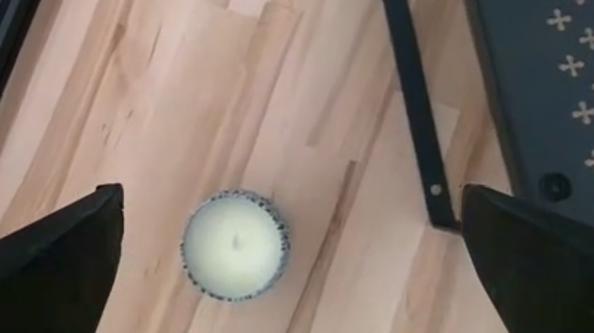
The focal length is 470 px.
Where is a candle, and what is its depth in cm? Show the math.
Position in the image: (233, 245)
Edge pixels: (188, 277), (279, 216)
Apparent span = √((279 − 188)² + (277 − 216)²) = 110 px
True span ≈ 6.1 cm
Distance from the camera = focal length × true span ÷ apparent span = 470 × 6.1 ÷ 110 = 26.1 cm
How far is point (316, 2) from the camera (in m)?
0.31
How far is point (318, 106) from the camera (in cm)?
29.9
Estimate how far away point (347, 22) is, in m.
0.30
